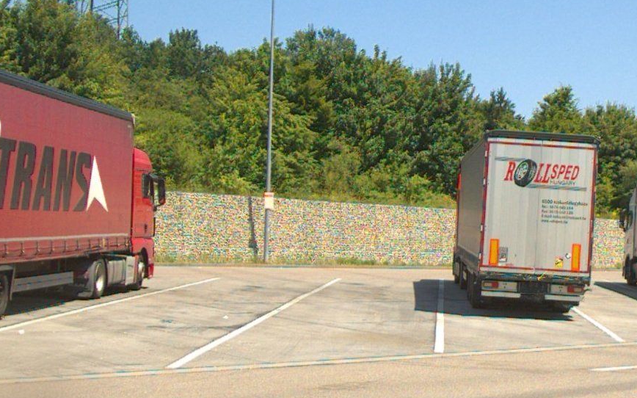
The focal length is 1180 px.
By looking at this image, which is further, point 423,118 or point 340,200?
point 423,118

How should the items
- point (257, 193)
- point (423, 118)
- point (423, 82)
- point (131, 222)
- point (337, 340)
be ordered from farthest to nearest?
point (423, 82) → point (423, 118) → point (257, 193) → point (131, 222) → point (337, 340)

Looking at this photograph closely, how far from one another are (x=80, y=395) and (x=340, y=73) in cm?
4555

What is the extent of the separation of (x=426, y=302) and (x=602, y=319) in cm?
518

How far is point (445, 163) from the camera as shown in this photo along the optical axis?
59.1 metres

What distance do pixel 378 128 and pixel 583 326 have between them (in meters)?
34.0

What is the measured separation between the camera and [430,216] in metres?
55.5

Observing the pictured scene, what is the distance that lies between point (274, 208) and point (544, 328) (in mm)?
26803

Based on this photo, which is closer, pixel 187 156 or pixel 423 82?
pixel 187 156

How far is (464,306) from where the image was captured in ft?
96.4

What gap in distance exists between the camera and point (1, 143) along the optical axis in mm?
20575

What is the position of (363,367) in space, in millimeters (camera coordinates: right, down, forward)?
(609, 2187, 16157)

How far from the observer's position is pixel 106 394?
12.7 m

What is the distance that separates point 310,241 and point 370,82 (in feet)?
34.5

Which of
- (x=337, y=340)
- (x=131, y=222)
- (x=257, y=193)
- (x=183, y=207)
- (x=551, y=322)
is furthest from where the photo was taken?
(x=257, y=193)

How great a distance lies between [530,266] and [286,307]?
5552 millimetres

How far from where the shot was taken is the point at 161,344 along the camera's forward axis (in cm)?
1855

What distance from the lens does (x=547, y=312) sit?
28.5 metres

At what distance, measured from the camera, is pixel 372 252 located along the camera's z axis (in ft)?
173

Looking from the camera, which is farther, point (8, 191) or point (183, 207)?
point (183, 207)

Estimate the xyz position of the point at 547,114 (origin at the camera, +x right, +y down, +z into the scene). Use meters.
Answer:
(12.43, -4.37, 63.76)

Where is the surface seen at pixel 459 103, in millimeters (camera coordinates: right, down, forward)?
(7303, -4718, 61150)

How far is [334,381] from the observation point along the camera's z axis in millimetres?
14055
